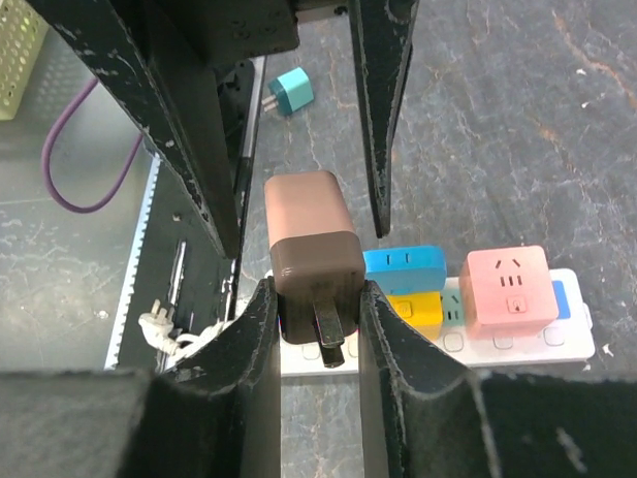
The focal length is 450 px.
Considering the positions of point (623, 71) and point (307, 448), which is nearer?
point (307, 448)

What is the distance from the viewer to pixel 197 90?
159mm

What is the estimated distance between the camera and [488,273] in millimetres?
342

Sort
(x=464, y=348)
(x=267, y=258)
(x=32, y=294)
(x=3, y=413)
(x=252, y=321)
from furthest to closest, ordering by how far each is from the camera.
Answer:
(x=32, y=294)
(x=267, y=258)
(x=464, y=348)
(x=252, y=321)
(x=3, y=413)

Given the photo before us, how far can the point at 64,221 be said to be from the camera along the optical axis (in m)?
0.55

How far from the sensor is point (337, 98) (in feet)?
1.80

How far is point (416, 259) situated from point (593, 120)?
0.32 meters

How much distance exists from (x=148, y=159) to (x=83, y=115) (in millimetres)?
140

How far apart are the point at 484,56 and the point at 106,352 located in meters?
0.55

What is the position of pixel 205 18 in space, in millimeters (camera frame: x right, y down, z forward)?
(-37, -73, 148)

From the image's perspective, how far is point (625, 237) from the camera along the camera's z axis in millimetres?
419

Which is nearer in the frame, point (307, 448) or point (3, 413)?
point (3, 413)

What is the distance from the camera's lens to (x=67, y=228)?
0.54m

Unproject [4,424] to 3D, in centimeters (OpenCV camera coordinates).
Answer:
(-2.3, 1.3, 3.2)

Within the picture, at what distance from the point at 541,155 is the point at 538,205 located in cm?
6.1

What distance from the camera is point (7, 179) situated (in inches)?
23.45

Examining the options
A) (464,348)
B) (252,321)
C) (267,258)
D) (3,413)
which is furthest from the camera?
(267,258)

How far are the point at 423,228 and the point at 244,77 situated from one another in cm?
31.0

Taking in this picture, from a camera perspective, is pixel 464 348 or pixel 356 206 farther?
pixel 356 206

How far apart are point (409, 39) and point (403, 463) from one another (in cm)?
10.5

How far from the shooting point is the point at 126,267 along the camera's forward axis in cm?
50.7

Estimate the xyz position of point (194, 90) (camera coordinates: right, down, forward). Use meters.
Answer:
(-0.043, -0.051, 0.155)

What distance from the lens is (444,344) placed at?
384mm
